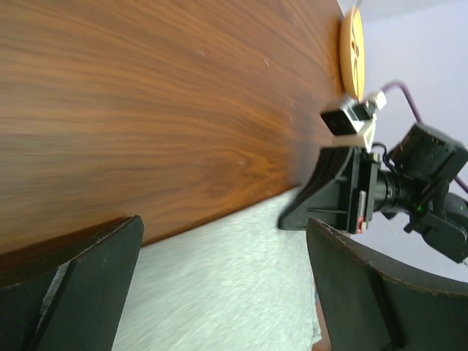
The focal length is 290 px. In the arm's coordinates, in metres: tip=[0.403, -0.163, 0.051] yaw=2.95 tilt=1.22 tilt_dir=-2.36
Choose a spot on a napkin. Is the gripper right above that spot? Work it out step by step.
Napkin: at (219, 292)
Where the gripper would land: (164, 220)
Offset right in the picture ~ 0.059 m
Offset up in the picture ~ -0.061 m
Picture right, in the arm's axes = (cos(yaw), sin(yaw)) = (cos(2.95), sin(2.95)) = (-0.982, 0.190)
Picture up, in the arm's axes = (-sin(yaw), cos(yaw)) = (-0.190, -0.982)
Move = offset right * picture right + offset up * picture up = 0.059 * (-0.982, 0.190) + (-0.061) * (-0.190, -0.982) = (-0.046, 0.071) m
Target = tip + move = (0.403, -0.163) + (-0.046, 0.071) = (0.357, -0.092) m
Length of the move = sqrt((-0.046)**2 + 0.071**2) = 0.085 m
Lined up (within 0.02 m)? 0.085 >= 0.02, so no
